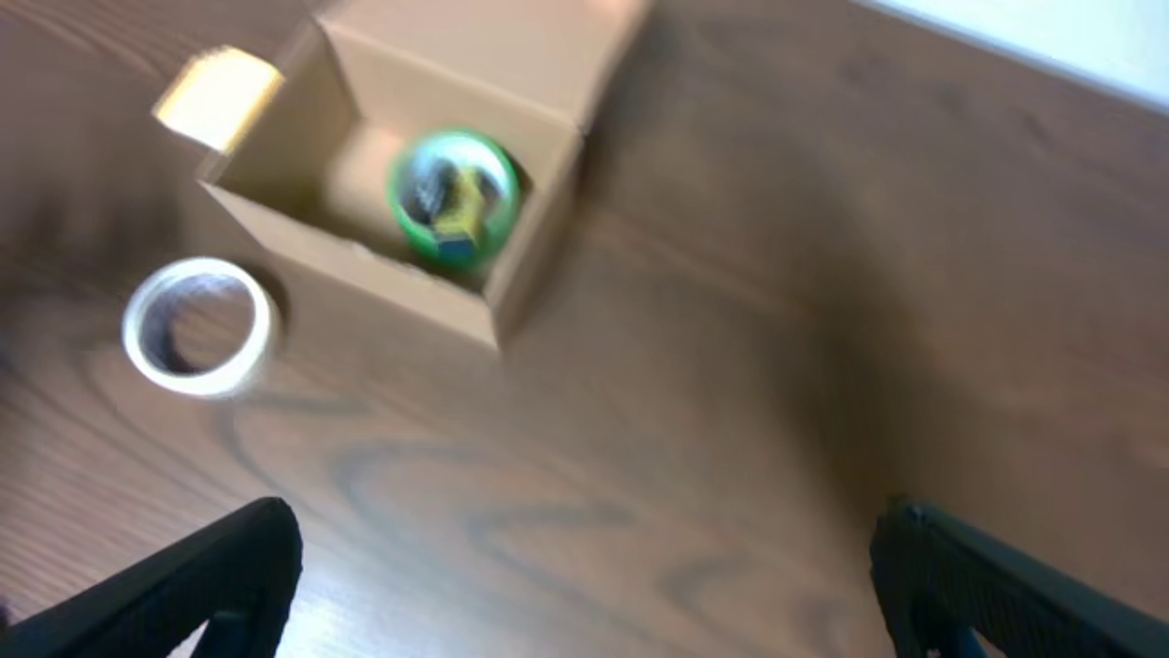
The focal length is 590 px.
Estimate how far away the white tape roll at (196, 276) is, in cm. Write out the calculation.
Real span ≈ 10.5 cm
Edges: (149, 277), (253, 381)
Apparent span = √((253 − 149)² + (381 − 277)²) = 147 px
Depth = focal length × real span / apparent span = 590 × 10.5 / 147 = 42.1 cm
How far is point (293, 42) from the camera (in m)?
0.50
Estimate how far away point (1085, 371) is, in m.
0.46
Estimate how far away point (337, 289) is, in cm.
43.7
